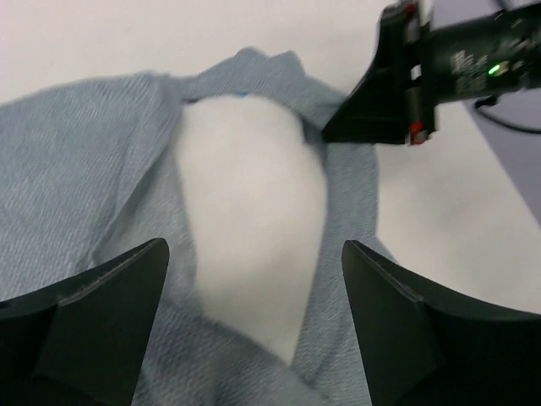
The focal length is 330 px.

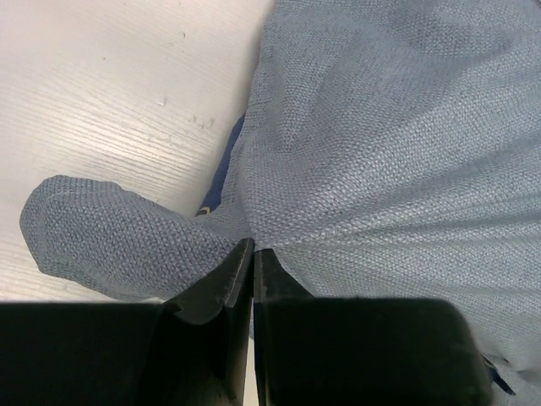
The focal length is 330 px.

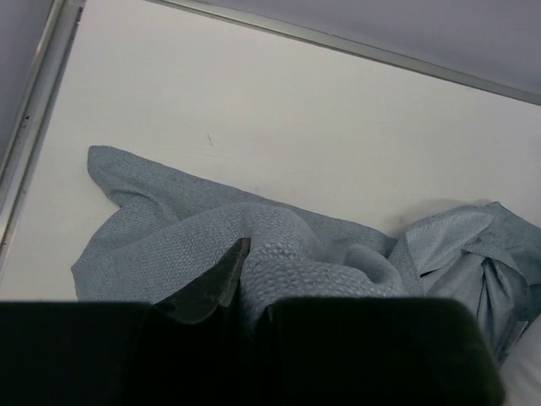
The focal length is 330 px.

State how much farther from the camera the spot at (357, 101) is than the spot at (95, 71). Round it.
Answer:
0.08 metres
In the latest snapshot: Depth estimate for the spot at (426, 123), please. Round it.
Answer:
0.51 metres
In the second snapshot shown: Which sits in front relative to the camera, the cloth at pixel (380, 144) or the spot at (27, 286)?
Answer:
The cloth at pixel (380, 144)
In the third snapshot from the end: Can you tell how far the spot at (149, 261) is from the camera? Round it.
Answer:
0.13 metres
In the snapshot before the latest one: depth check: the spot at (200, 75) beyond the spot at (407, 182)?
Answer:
Yes
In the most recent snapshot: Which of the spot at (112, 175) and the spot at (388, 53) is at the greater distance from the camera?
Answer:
The spot at (388, 53)
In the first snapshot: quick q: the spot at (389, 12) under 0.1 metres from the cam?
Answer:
No
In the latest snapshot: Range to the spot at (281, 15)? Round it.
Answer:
0.50 metres
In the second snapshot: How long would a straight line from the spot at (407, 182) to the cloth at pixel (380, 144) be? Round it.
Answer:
0.02 metres
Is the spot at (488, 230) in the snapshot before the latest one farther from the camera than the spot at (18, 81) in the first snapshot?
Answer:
No
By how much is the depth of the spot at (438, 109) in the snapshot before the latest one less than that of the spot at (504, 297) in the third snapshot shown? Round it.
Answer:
0.25 metres
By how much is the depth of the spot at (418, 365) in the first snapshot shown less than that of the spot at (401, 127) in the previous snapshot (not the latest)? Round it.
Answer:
0.09 metres
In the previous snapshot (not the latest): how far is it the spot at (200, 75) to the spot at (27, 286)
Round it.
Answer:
0.23 metres
